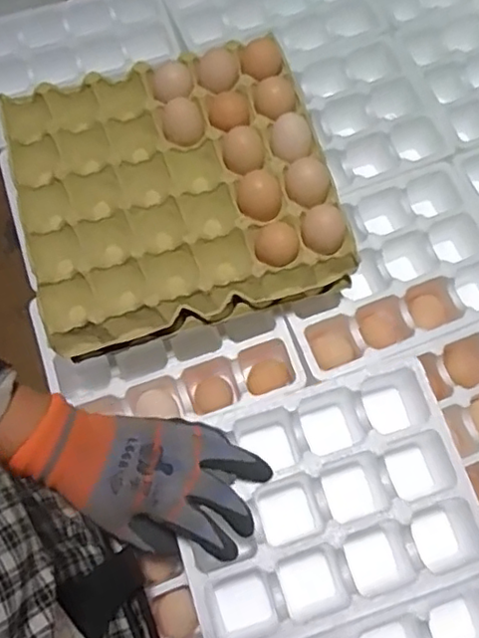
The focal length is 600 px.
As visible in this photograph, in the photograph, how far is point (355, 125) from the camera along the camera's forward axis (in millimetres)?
695

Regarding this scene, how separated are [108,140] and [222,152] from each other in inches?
4.79

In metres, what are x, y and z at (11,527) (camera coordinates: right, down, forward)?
(-0.109, 0.100, 0.294)

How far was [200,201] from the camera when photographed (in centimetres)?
58.6

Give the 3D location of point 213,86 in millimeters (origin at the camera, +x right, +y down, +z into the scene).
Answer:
(-26, -238, 623)

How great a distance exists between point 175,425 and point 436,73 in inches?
20.86

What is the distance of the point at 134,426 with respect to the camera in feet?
1.53

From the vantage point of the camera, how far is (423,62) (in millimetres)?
720

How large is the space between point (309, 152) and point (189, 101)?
0.418ft

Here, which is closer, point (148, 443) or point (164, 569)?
point (148, 443)

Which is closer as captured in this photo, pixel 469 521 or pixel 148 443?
pixel 148 443

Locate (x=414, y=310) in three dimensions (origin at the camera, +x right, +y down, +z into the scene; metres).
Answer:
(0.192, -0.010, 0.653)

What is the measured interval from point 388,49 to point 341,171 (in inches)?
6.88

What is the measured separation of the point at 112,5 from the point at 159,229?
337 mm

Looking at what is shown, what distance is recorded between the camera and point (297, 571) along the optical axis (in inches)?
20.76

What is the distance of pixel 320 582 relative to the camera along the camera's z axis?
52.0 centimetres

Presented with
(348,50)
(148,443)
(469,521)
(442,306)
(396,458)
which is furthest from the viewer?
(348,50)

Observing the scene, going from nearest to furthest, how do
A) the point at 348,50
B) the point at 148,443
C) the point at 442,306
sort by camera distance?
the point at 148,443 < the point at 442,306 < the point at 348,50

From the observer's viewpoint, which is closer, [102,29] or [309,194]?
[309,194]

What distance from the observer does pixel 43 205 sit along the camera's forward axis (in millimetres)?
596

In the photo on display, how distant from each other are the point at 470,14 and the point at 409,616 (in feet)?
2.25

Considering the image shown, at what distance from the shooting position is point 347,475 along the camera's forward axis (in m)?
0.55

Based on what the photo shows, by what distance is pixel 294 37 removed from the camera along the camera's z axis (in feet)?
2.41
